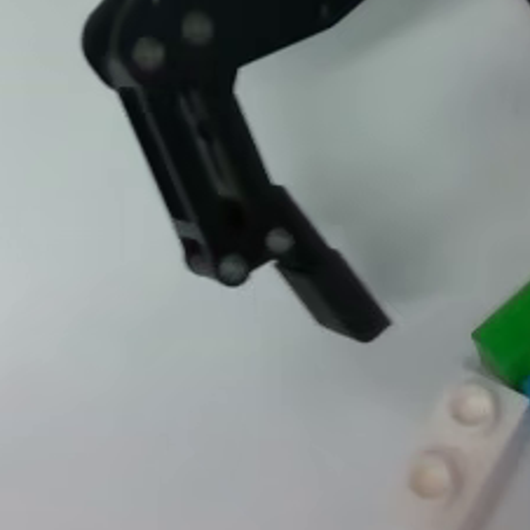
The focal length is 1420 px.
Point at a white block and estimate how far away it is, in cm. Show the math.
Pixel: (463, 456)
Edge pixels: (419, 441), (502, 483)
Size in the image = sqrt((502 - 419)**2 + (483 - 441)**2) = 93 px
Physical size ~ 1.7 cm
Depth = focal length * physical size / size in the image = 1420 * 1.7 / 93 = 26.0 cm
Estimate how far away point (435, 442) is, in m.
0.277
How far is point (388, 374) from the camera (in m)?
0.292
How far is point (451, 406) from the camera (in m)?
0.278
